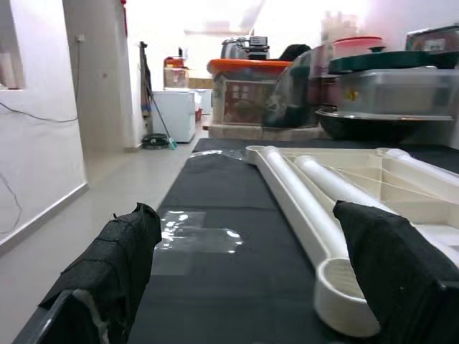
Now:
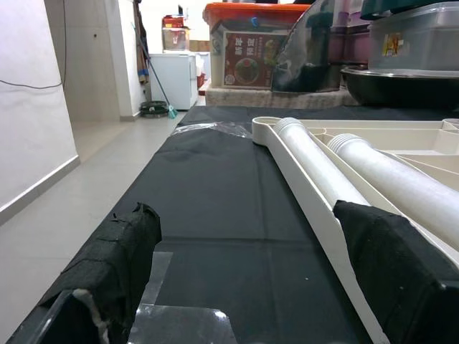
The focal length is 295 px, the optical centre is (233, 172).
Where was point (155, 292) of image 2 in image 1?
[201, 225]
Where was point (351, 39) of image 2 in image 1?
[325, 87]
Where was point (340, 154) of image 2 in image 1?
[301, 170]
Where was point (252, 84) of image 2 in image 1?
[246, 121]
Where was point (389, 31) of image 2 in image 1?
[349, 84]
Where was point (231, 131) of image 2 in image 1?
[232, 155]
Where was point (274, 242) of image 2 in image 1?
[258, 209]
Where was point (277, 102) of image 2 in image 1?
[267, 136]
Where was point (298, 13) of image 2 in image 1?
[283, 67]
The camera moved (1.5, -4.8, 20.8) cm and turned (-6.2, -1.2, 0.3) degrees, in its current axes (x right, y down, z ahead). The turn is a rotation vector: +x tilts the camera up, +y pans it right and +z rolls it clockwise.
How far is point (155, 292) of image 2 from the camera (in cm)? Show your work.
Match in image 1: (201, 225)
Lens distortion: small
With the camera's turn undone = (201, 225) rotated by (6.2, 1.2, -0.3) degrees = (208, 193)
Shift in y = 193 - 292 = -99 px
Pixels from centre = 193 - 172 = 21 px
Depth = (focal length * move down - pixels from centre * move ahead) / shift = (295 * (-4.8) - 21 * 20.8) / (-99) = (-1416 - 436.8) / (-99) = -1852.8 / (-99) = 18.7 cm
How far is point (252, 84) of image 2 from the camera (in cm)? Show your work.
Match in image 1: (246, 121)
Lens distortion: small
With the camera's turn undone = (246, 121) rotated by (6.2, 1.2, -0.3) degrees = (252, 87)
Shift in y = 87 - 84 = 3 px, too small to triangulate
Estimated depth ~ 104.7 cm
